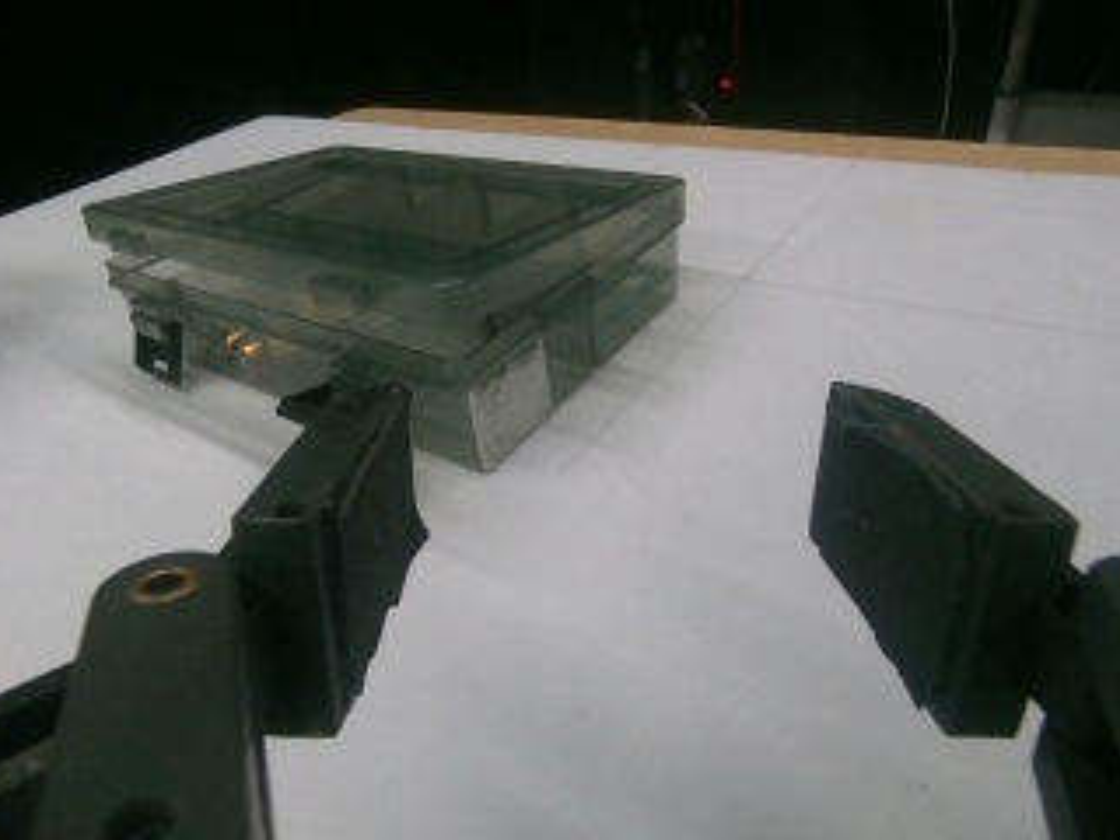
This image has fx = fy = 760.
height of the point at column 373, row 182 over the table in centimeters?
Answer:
4.0 centimeters
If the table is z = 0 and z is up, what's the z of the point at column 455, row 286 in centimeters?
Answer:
5.9 centimeters
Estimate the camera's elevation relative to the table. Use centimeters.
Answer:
14.6 centimeters
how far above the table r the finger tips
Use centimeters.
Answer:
7.4 centimeters
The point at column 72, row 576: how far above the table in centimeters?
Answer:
0.0 centimeters
